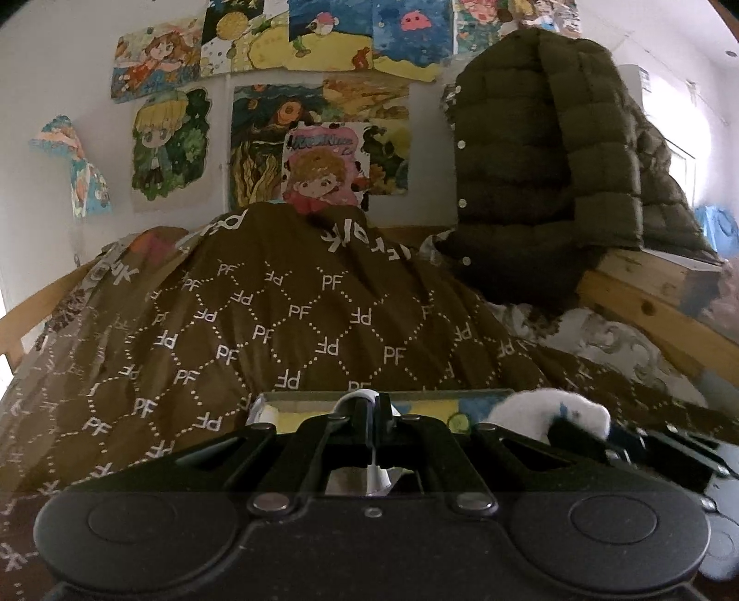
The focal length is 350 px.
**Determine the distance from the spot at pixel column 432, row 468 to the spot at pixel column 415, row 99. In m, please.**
The distance is about 1.084 m.

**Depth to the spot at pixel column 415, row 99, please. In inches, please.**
Looks like 35.2 in.

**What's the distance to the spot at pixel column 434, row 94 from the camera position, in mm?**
Roughly 897 mm from the viewpoint.

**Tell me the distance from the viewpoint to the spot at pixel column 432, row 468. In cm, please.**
About 7.5 cm from the camera.

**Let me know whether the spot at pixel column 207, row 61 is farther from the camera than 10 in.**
Yes.

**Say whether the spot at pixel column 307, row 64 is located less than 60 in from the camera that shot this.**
Yes.

